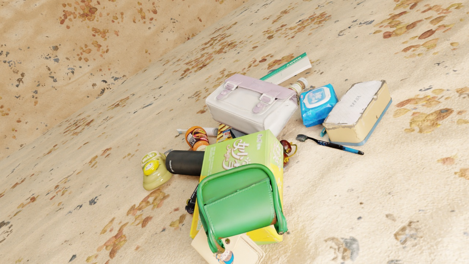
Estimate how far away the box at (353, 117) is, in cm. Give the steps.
Edge pixels: (381, 80), (337, 144)
Physical size ≈ 16.9 cm
Size in pixels = √((381 - 337)² + (144 - 80)²) = 78 px
Focal length ≈ 340 px
Distance from the camera = focal length × physical size / size in pixels = 340 × 16.9 / 78 = 73.7 cm
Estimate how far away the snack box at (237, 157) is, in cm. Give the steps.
Edge pixels: (260, 131), (260, 244)
Physical size ≈ 21.9 cm
Size in pixels = 244 - 131 = 113 px
Distance from the camera = focal length × physical size / size in pixels = 340 × 21.9 / 113 = 65.9 cm
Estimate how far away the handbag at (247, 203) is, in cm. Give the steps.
Edge pixels: (200, 218), (279, 194)
Physical size ≈ 12.9 cm
Size in pixels = √((279 - 200)² + (218 - 194)²) = 83 px
Distance from the camera = focal length × physical size / size in pixels = 340 × 12.9 / 83 = 52.8 cm
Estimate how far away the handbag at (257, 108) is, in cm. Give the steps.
Edge pixels: (210, 93), (290, 117)
Physical size ≈ 21.3 cm
Size in pixels = √((290 - 210)² + (117 - 93)²) = 84 px
Distance from the camera = focal length × physical size / size in pixels = 340 × 21.3 / 84 = 86.2 cm
